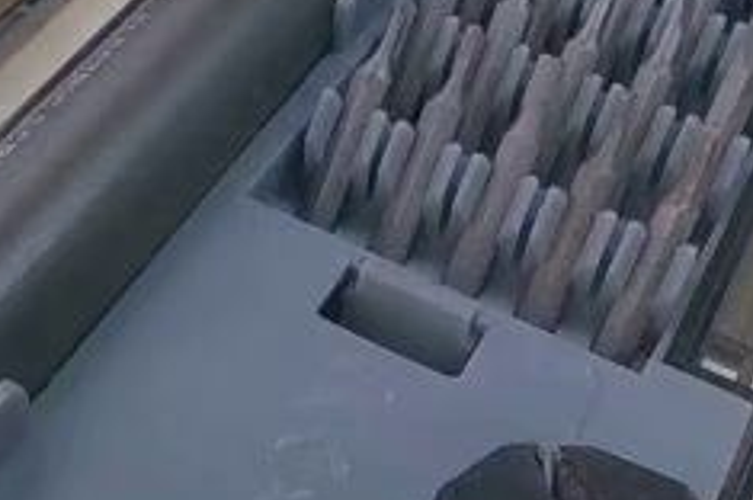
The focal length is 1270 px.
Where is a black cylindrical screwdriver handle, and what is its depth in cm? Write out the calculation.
Pixel: (113, 165)
Edge pixels: (65, 80), (202, 197)
Size in pixels = √((202 − 65)² + (197 − 80)²) = 180 px
Actual size ≈ 1.6 cm
Depth = focal length × actual size / size in pixels = 1270 × 1.6 / 180 = 11.3 cm
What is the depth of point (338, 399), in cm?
10.9
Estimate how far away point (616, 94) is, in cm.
12.6
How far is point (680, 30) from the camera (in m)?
0.131
